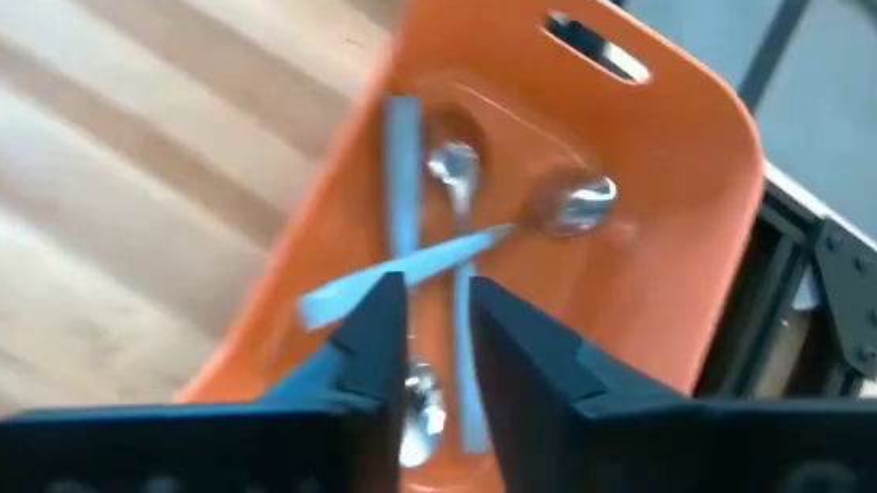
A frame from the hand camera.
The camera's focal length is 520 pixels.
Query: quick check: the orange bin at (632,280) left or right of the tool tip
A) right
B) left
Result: A
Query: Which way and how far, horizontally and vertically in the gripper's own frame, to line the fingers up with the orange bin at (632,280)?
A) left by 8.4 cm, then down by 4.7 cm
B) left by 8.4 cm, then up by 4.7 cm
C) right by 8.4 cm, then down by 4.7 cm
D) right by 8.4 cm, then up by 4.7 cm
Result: C
